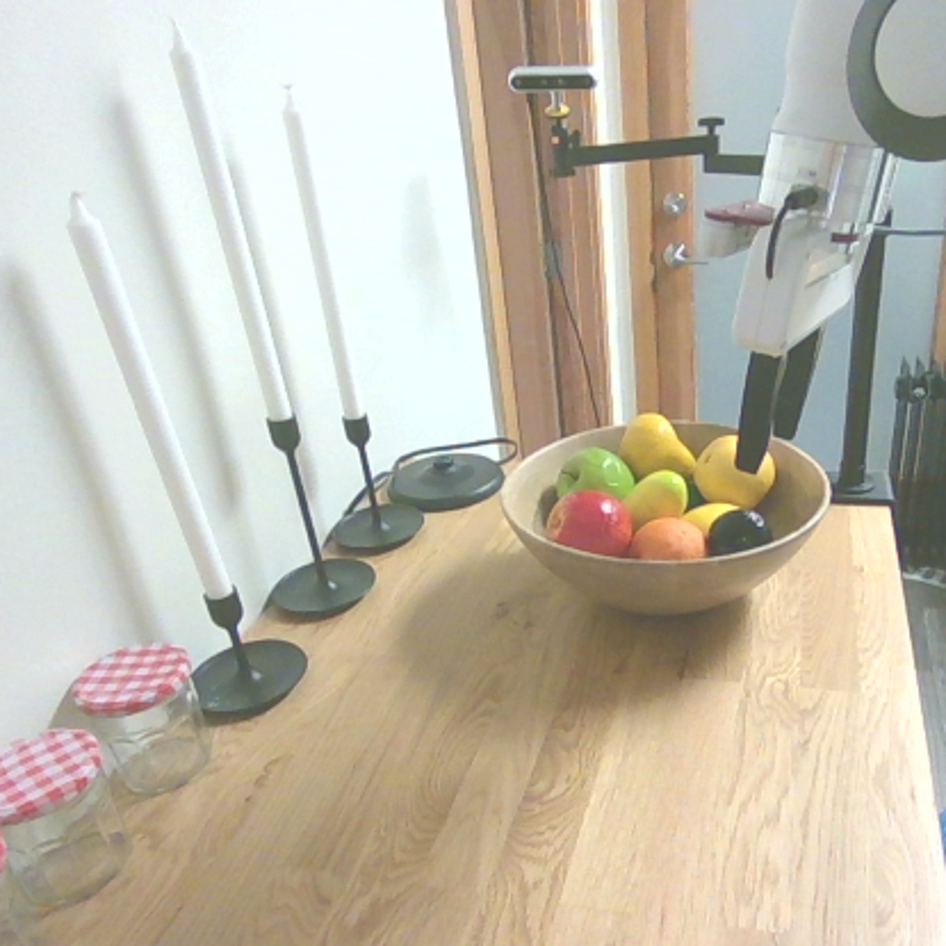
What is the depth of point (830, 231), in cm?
59.6
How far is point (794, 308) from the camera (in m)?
0.57
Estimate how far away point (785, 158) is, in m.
0.58
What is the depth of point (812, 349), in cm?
69.7
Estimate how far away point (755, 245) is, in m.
0.56
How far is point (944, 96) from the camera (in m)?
0.44
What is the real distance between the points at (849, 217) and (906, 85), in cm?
13.5
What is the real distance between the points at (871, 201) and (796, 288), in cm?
8.8
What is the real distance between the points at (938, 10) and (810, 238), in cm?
14.3
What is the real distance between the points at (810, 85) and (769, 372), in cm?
17.8
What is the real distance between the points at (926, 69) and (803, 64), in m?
0.14
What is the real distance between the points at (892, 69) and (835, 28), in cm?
11.2
